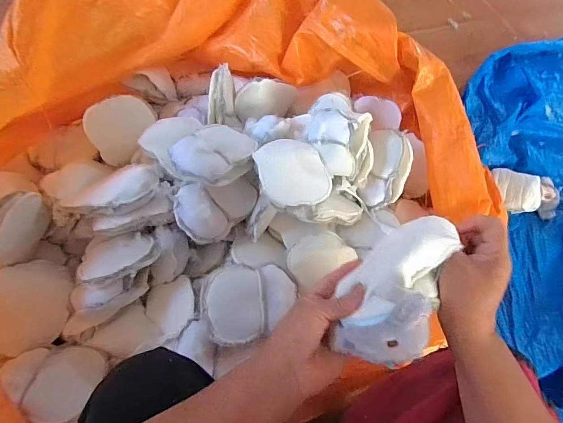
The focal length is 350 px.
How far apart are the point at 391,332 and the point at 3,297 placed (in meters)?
0.730

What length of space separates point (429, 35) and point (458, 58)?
14.1cm

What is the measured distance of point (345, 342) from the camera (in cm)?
32.8

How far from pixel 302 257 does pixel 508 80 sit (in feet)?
3.080

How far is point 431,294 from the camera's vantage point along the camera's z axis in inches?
13.11

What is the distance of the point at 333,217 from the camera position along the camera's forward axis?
2.428 ft

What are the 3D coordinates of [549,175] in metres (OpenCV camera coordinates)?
(0.757, -0.101, 0.914)

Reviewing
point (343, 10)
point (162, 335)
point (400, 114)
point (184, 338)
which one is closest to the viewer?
point (184, 338)

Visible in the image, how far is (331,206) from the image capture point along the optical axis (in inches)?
28.97

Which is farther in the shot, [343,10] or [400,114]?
[400,114]

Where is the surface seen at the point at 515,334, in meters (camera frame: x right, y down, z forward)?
(0.510, 0.268, 0.711)

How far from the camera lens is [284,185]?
0.665 metres

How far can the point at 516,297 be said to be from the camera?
763mm

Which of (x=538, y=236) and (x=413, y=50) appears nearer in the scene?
(x=413, y=50)

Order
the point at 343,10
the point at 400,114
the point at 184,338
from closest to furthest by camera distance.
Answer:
the point at 184,338, the point at 343,10, the point at 400,114

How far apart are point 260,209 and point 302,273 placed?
0.152 meters

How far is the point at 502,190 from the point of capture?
865 mm

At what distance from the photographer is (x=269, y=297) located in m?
0.647

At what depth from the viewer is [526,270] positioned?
0.799 m

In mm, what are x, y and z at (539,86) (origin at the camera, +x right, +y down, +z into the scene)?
(825, -397, 1037)

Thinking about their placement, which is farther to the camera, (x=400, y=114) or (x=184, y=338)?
(x=400, y=114)

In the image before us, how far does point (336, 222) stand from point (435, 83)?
1.208 feet

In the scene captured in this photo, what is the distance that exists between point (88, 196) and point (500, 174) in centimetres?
98.6
